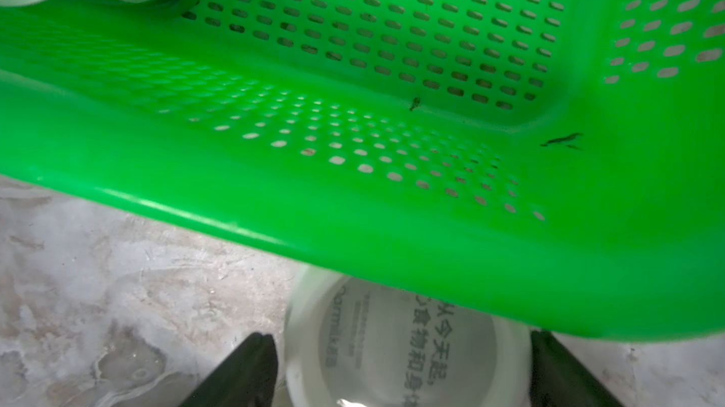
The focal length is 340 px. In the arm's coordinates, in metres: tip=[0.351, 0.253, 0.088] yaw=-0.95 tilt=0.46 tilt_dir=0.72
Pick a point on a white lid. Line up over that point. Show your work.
White lid: at (409, 370)
Where the gripper would land: (403, 347)
Gap right in the picture ≈ 0.002 m
Gap up in the picture ≈ -0.005 m
Picture right, in the arm's axes = (cos(yaw), sin(yaw)) = (cos(-0.95), sin(-0.95)) = (0.582, -0.813)
Picture up, in the arm's axes = (-sin(yaw), cos(yaw)) = (0.813, 0.582)
Move = gap right × picture right + gap up × picture up = 0.002 × (0.582, -0.813) + (-0.005) × (0.813, 0.582) = (-0.003, -0.005) m
Target = tip + move = (0.351, 0.253) + (-0.003, -0.005) = (0.348, 0.248) m
Length of the move = √((-0.003)² + (-0.005)²) = 0.006 m
Lined up already (within 0.02 m)? 0.006 < 0.02, so yes
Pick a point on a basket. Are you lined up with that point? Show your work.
Basket: at (520, 88)
Where the gripper would land: (403, 347)
Gap right in the picture ≈ 0.051 m
Gap up in the picture ≈ 0.079 m
Picture right, in the arm's axes = (cos(yaw), sin(yaw)) = (cos(-0.95), sin(-0.95)) = (0.582, -0.813)
Picture up, in the arm's axes = (-sin(yaw), cos(yaw)) = (0.813, 0.582)
Move = gap right × picture right + gap up × picture up = 0.051 × (0.582, -0.813) + 0.079 × (0.813, 0.582) = (0.094, 0.005) m
Target = tip + move = (0.351, 0.253) + (0.094, 0.005) = (0.445, 0.258) m
Length of the move = √(0.094² + 0.005²) = 0.094 m
Lined up (within 0.02 m)? 0.094 ≥ 0.02, so no
